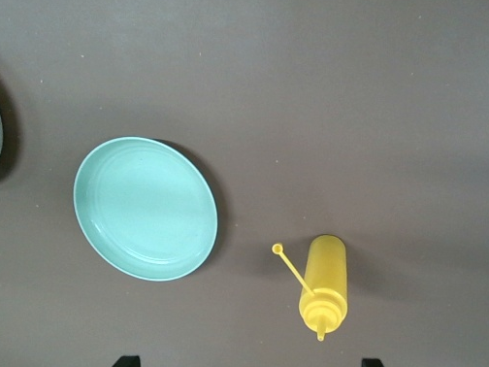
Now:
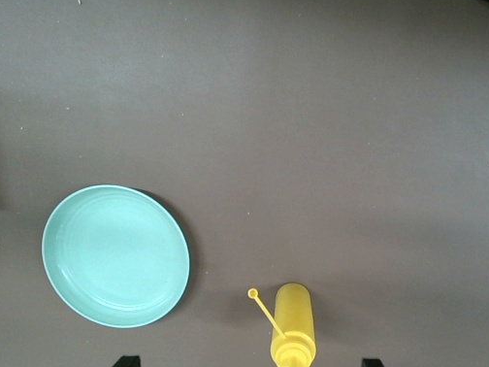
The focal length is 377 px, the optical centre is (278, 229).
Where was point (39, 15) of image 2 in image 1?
out of view
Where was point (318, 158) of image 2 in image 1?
[352, 95]
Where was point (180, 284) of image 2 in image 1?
[210, 238]
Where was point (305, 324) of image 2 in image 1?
[336, 280]
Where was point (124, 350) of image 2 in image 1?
[162, 301]
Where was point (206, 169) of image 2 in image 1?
[229, 114]
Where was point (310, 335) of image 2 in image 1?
[342, 292]
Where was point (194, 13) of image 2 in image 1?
out of view
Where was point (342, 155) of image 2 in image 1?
[380, 91]
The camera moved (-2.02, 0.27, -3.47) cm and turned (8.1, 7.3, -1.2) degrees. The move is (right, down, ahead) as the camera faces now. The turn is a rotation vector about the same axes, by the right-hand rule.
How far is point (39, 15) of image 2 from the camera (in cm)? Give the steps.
Match in image 1: out of view, so can't triangulate
Depth ≈ 45.1 cm
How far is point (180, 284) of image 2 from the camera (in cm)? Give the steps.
Match in image 1: (210, 238)
Lens distortion: small
Without the rotation = (210, 238) rotated by (-8.1, -7.3, 1.2) degrees = (157, 291)
Shift in x = 157 − 180 = -23 px
Pixels from centre = 157 − 278 = -121 px
Depth = (focal length × move right − pixels from centre × move ahead) ÷ shift = (377 × (-2.02) − (-121) × (-3.47)) ÷ (-23) = (-761.54 − 419.87) ÷ (-23) = -1181.41 ÷ (-23) = 51.4 cm
